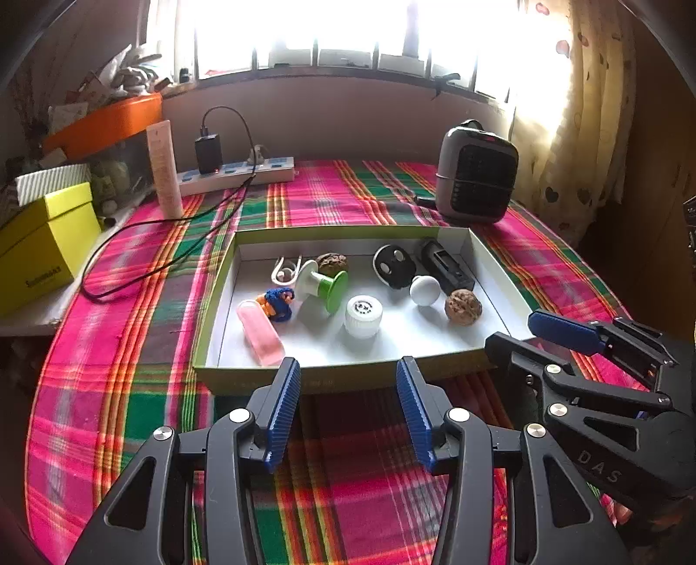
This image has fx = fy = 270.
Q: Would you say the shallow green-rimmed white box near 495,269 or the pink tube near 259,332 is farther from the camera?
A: the shallow green-rimmed white box
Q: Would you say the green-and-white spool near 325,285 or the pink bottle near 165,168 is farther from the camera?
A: the pink bottle
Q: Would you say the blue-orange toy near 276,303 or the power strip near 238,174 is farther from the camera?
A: the power strip
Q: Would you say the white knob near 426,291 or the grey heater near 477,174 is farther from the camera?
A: the grey heater
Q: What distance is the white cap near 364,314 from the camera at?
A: 0.187 meters
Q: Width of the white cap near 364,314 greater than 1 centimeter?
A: yes
